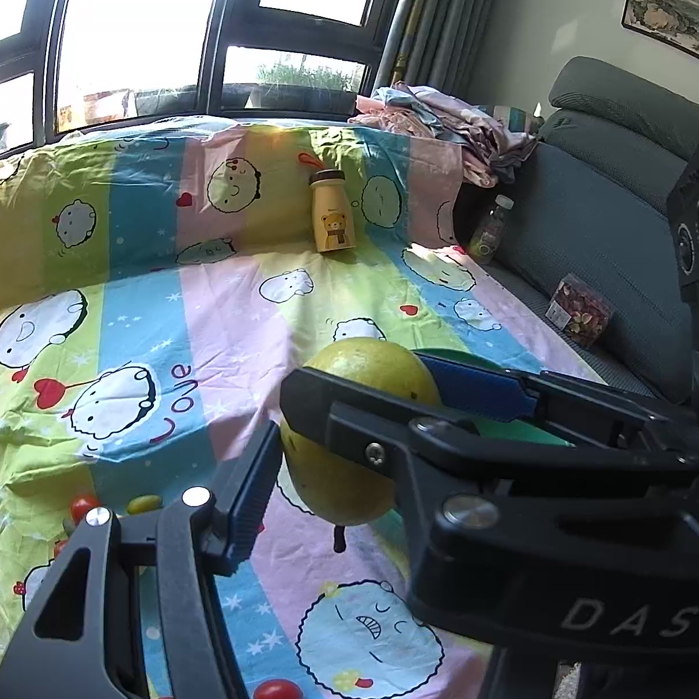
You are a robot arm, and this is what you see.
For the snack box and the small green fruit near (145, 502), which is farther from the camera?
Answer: the snack box
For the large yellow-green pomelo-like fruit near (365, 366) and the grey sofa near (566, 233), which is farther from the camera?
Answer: the grey sofa
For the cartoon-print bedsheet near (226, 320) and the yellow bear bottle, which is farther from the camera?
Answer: the yellow bear bottle
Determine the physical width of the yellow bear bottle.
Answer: approx. 6.7 centimetres
